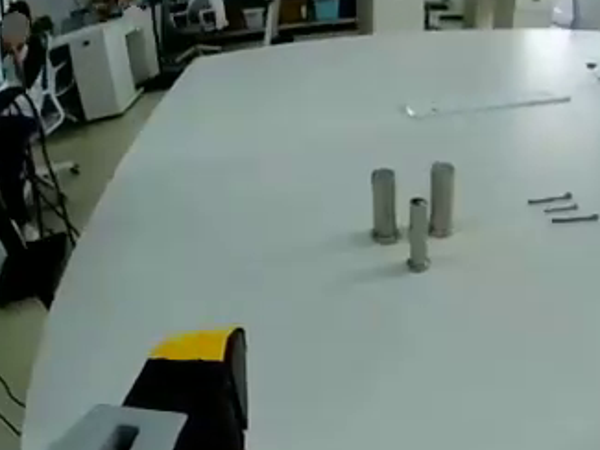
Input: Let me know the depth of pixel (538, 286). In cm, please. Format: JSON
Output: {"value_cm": 25.8}
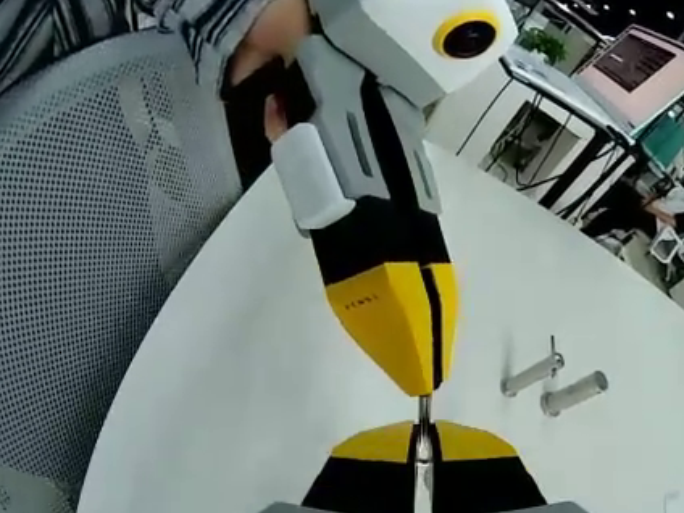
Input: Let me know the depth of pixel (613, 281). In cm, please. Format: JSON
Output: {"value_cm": 42.3}
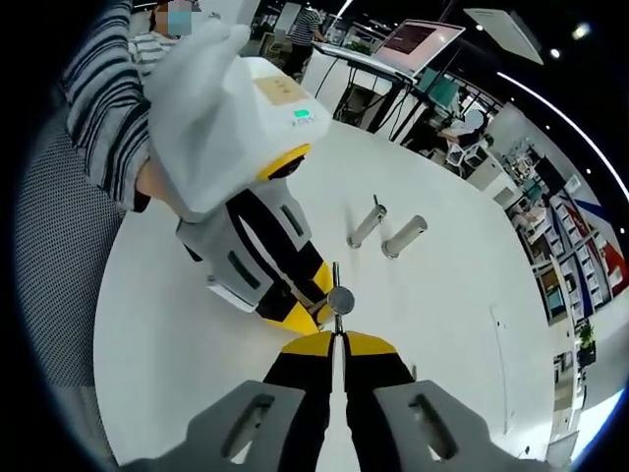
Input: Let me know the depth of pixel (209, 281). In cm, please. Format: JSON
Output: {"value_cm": 9.9}
